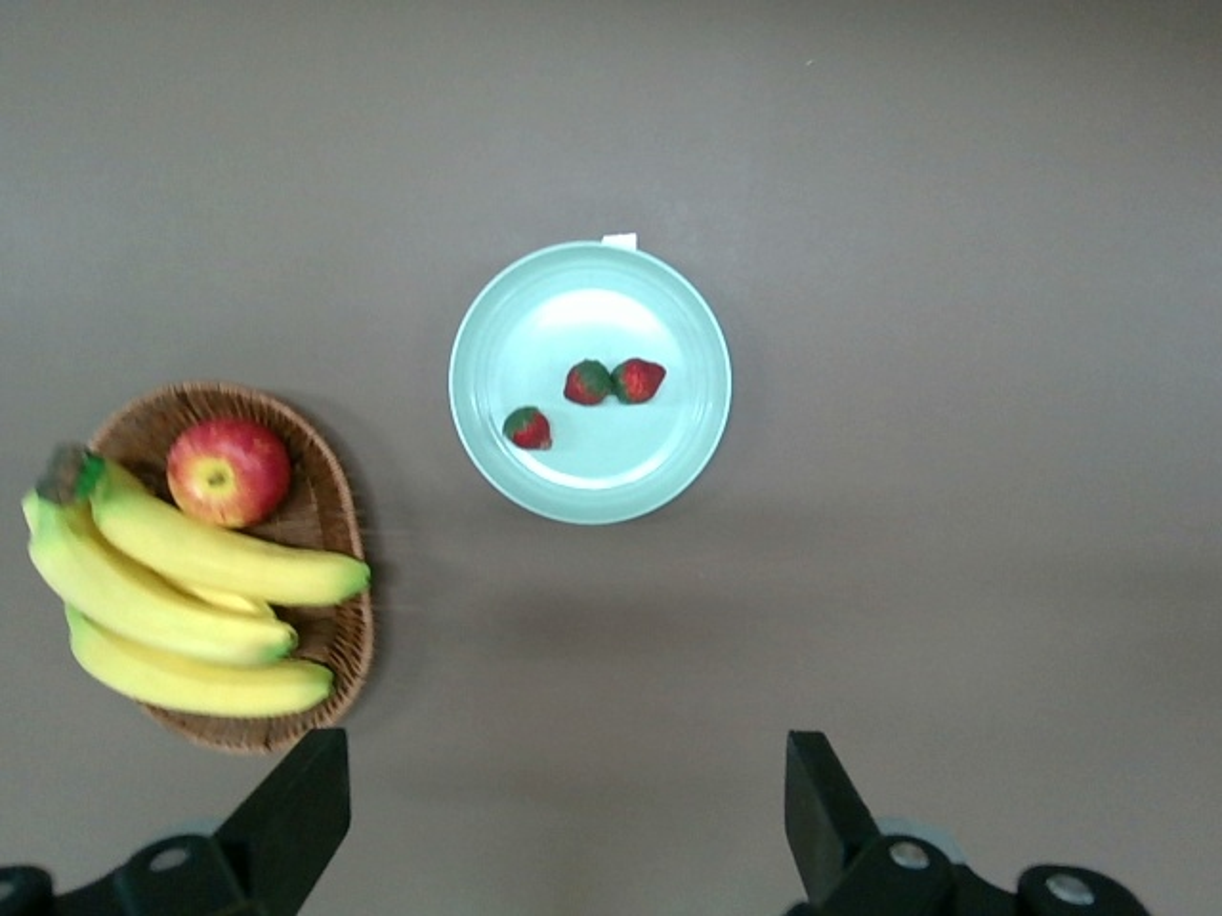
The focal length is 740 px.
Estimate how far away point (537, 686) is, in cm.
57.7
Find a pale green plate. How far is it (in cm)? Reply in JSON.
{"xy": [575, 308], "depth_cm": 52.9}
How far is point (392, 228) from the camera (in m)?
0.53
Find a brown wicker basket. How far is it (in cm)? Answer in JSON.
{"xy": [329, 512], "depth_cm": 54.0}
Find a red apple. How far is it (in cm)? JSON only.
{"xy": [226, 472], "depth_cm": 48.5}
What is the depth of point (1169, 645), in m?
0.56
